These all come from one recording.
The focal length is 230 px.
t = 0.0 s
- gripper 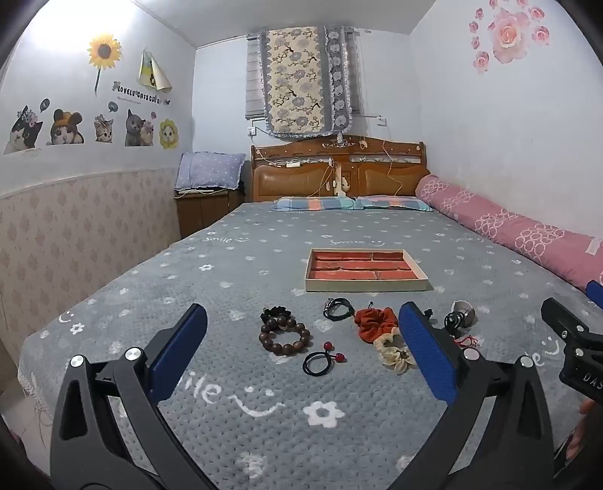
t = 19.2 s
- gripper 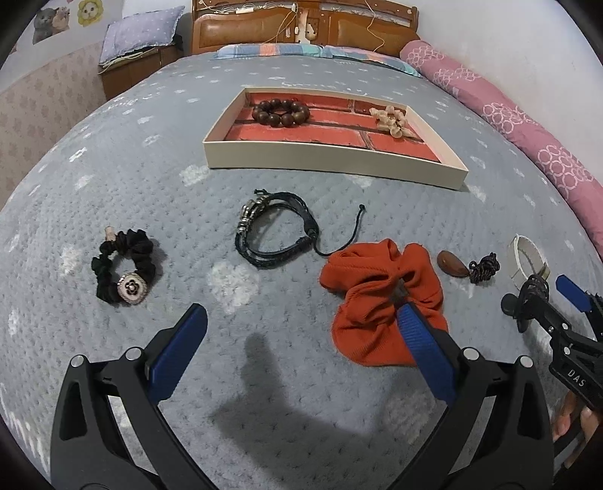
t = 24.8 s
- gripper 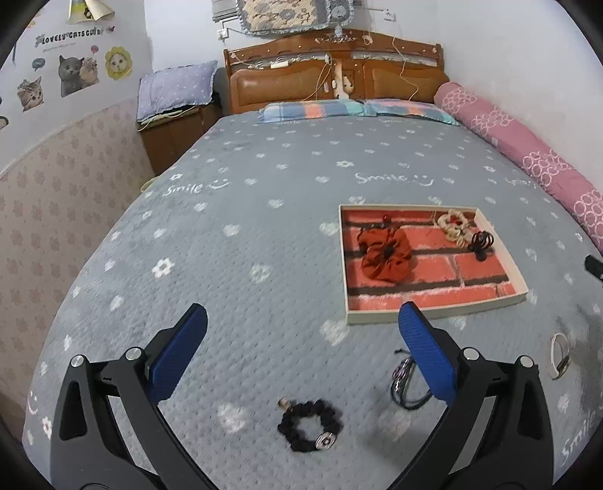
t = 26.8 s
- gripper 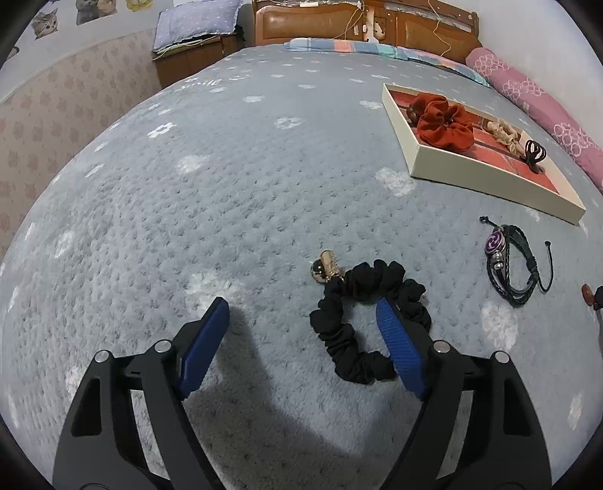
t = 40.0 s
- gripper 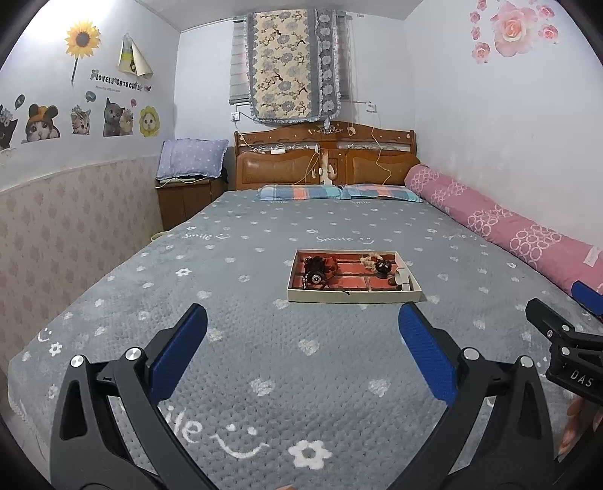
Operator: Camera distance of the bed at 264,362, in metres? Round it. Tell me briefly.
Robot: I'd say 0.4 m.
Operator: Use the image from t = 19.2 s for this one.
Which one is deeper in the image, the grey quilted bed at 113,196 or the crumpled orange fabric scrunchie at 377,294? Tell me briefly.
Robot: I'd go with the grey quilted bed.
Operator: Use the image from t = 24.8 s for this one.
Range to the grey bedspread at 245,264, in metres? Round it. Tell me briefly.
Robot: I'd estimate 0.4 m.
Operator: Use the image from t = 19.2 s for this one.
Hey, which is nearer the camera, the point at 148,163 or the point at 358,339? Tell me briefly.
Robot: It's the point at 358,339.
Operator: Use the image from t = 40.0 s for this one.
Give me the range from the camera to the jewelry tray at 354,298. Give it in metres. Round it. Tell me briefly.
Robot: 0.5 m, roughly.
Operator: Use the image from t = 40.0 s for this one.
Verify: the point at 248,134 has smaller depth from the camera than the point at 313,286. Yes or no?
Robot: No.
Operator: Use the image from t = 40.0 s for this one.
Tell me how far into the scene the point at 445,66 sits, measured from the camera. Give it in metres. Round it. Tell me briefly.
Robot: Approximately 1.2 m.
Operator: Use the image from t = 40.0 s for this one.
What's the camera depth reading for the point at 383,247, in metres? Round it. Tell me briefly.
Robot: Its depth is about 0.9 m.
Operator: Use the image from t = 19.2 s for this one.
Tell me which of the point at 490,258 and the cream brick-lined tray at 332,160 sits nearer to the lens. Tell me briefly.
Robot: The point at 490,258 is closer.
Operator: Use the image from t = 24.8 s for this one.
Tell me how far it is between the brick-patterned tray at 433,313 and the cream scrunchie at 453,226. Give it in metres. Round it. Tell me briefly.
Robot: It comes to 0.2 m.
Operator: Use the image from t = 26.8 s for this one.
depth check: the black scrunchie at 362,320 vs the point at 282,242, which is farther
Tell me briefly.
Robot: The point at 282,242, I'd say.
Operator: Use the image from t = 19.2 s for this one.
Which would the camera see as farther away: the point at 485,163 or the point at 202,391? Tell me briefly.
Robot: The point at 485,163 lies farther out.
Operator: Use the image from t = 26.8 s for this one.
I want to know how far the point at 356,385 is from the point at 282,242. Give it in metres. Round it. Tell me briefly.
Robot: That's roughly 0.1 m.
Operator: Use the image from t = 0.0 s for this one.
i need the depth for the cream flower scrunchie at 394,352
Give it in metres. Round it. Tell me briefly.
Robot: Depth: 0.3 m.
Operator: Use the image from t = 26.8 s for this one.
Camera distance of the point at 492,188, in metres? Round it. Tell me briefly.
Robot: I'd estimate 0.2 m.
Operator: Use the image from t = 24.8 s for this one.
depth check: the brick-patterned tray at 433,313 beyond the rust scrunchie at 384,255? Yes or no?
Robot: No.
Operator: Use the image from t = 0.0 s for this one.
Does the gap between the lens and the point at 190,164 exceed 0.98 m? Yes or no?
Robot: Yes.
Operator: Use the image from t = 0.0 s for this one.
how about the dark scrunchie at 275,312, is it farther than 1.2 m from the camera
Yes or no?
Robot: No.
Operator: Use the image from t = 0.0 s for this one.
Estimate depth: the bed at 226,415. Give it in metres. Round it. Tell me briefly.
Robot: Roughly 0.2 m.
